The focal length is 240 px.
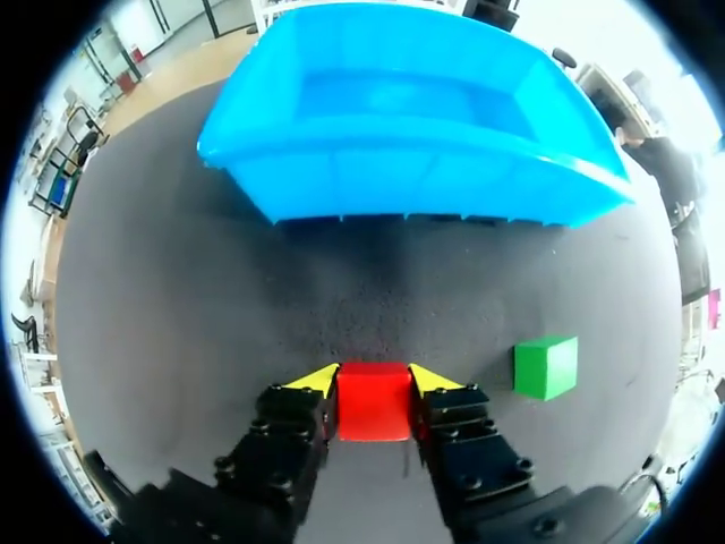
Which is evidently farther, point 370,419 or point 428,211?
point 428,211

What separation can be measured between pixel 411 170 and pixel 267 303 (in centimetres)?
9.2

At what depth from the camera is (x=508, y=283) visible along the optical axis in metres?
0.124

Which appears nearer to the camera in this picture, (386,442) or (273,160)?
(273,160)

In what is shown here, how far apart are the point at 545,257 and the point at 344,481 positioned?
0.607 feet

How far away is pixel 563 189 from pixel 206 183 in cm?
21.2

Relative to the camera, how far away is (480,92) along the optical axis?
6.01 inches

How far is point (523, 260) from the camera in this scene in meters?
0.128

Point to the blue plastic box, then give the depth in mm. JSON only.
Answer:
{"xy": [419, 187], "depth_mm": 94}

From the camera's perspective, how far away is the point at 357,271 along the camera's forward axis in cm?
11.9

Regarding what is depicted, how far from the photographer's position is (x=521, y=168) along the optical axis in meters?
0.072

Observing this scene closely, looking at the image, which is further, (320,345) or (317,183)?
(320,345)

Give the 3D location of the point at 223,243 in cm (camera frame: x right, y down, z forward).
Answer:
(-8.6, -2.0, 11.6)

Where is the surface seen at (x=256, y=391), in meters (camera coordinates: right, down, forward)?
(-0.061, 0.060, 0.104)

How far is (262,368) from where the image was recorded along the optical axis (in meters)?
0.107

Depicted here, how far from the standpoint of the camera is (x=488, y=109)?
14.9cm

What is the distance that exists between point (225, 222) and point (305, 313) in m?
0.073

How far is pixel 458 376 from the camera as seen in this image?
112 millimetres
